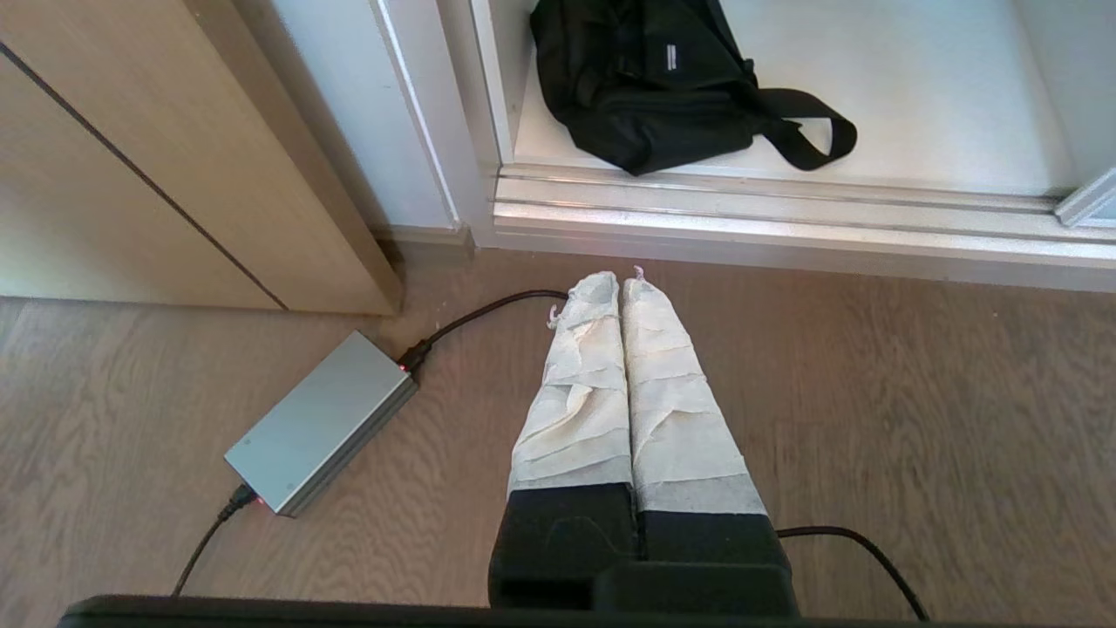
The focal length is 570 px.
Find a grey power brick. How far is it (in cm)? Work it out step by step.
Position in the image: (318, 424)
Edge pixels: (252, 493), (388, 356)
Size in the image = sqrt((388 - 252)**2 + (493 - 356)**2) = 193 px
Actual size ~ 21.9 cm
Depth = focal length * actual size / size in the image = 570 * 21.9 / 193 = 64.7 cm
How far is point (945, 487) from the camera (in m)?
0.686
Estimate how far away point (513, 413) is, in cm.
73.5
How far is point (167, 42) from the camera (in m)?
0.373
